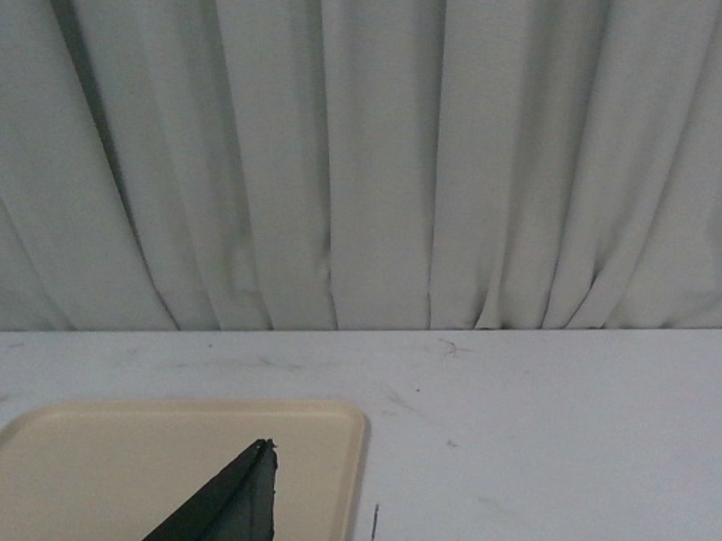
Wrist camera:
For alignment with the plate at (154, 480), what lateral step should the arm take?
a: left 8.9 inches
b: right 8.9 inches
a
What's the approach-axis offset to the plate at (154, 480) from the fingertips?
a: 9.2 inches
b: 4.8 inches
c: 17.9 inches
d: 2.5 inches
a
